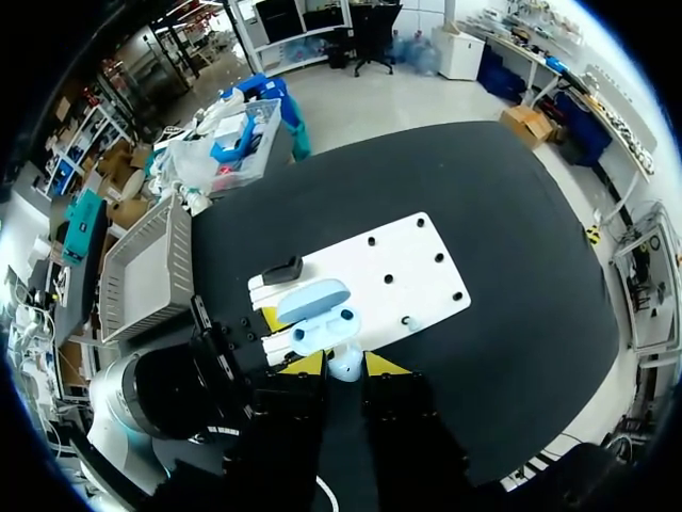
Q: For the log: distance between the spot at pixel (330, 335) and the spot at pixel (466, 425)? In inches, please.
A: roughly 10.9 in
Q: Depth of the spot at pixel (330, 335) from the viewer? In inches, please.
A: It's 5.5 in away.
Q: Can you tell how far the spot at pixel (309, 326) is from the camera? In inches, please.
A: I'd say 5.5 in.
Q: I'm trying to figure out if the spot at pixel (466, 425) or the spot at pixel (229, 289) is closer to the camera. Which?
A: Looks like the spot at pixel (466, 425).
